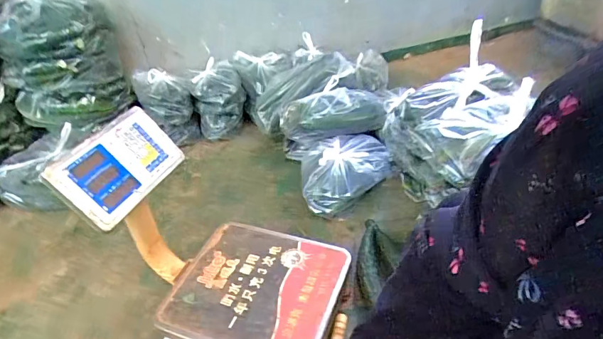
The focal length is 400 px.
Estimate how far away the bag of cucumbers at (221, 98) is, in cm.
138.4
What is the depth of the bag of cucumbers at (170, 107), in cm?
134.9
